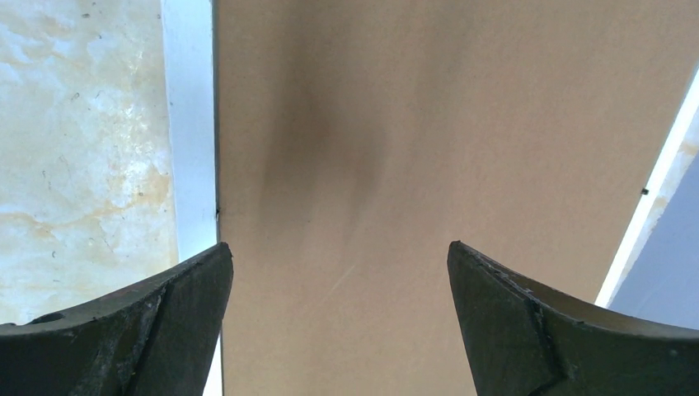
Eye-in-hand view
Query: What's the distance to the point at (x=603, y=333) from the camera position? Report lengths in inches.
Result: It's 2.4in away.
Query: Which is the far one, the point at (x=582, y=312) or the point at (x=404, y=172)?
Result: The point at (x=404, y=172) is further away.
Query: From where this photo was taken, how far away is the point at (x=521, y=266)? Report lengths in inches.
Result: It's roughly 11.2in from the lens.
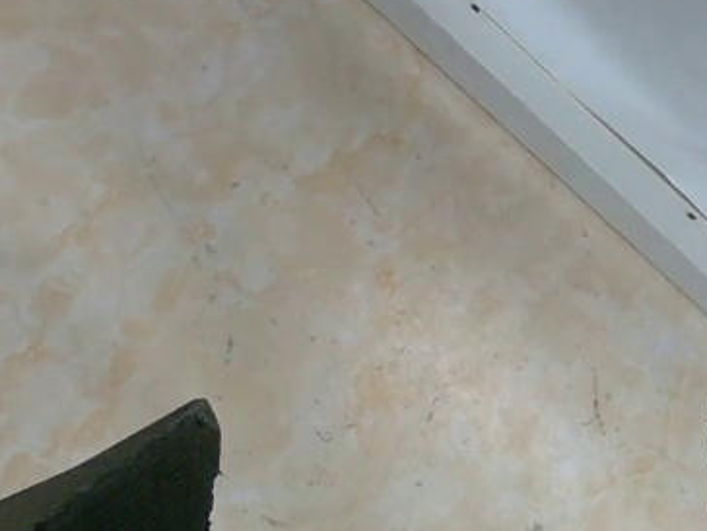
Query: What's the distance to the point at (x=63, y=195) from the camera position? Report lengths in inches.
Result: It's 13.0in away.
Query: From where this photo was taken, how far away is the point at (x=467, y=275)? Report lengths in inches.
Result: It's roughly 14.7in from the lens.
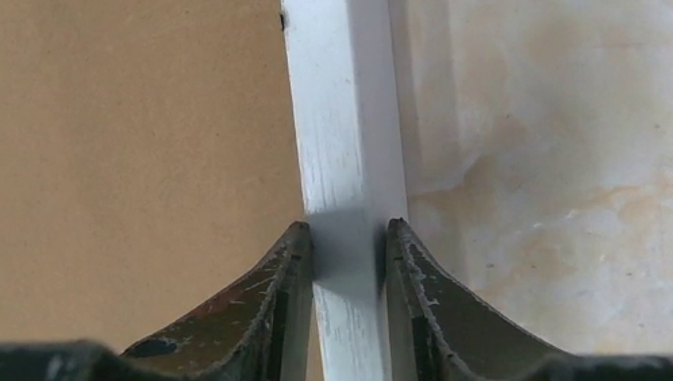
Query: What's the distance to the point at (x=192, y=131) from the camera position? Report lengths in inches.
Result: It's 6.9in away.
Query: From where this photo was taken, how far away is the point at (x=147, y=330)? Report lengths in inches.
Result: It's roughly 7.8in from the lens.
